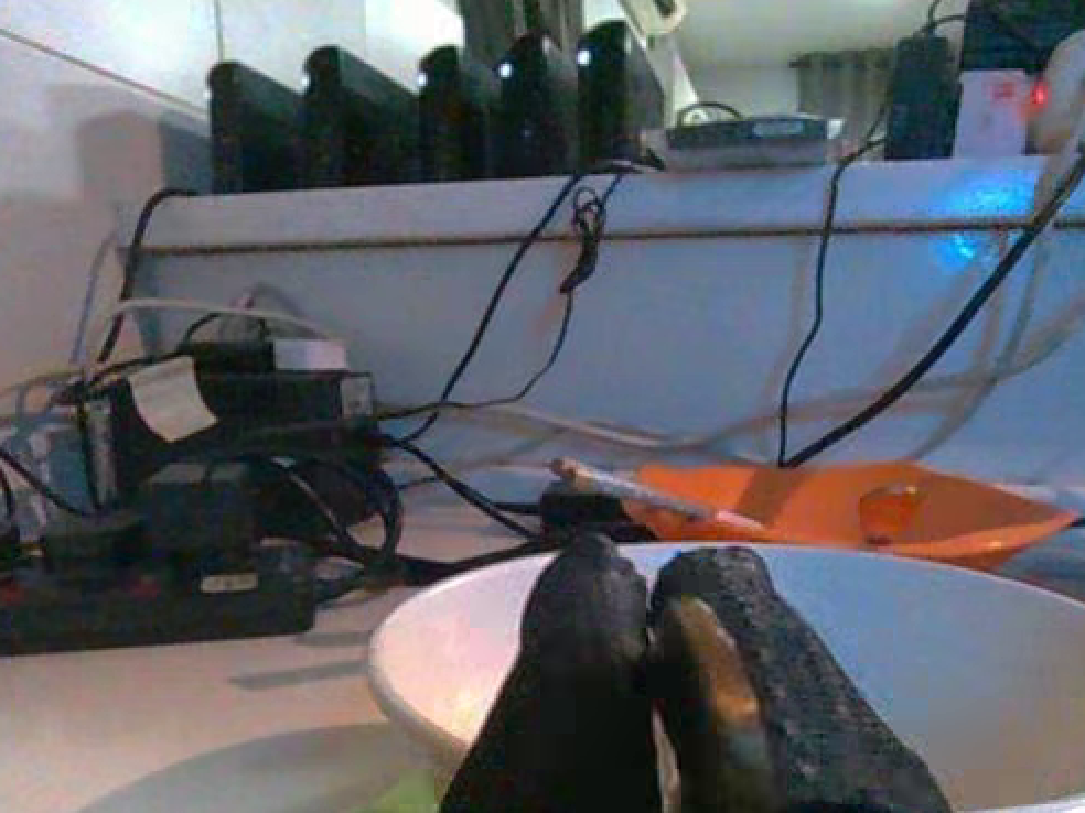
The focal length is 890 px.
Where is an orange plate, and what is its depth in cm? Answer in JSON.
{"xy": [819, 521], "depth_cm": 46.3}
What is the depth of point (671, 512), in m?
0.365
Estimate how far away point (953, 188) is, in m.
0.523
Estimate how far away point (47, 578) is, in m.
0.398
